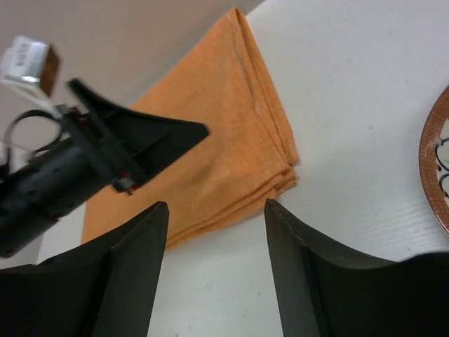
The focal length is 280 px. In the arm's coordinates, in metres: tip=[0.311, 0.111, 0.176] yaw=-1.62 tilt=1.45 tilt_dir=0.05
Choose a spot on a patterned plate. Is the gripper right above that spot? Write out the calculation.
Patterned plate: pixel (433, 144)
Where the gripper would land: (330, 258)
Offset right in the image ~ 0.106 m
Offset up in the image ~ 0.059 m
Image right, in the arm's axes = (cos(yaw), sin(yaw)) = (cos(-1.62), sin(-1.62)) = (-0.049, -0.999)
Image up, in the arm's axes = (-sin(yaw), cos(yaw)) = (0.999, -0.049)
Move = offset right * image right + offset up * image up = 0.106 * (-0.049, -0.999) + 0.059 * (0.999, -0.049) = (0.054, -0.109) m
Target = tip + move = (0.311, 0.111) + (0.054, -0.109) = (0.365, 0.002) m
Length of the move = sqrt(0.054**2 + (-0.109)**2) = 0.122 m
Lined up (within 0.02 m)? 0.122 >= 0.02, so no
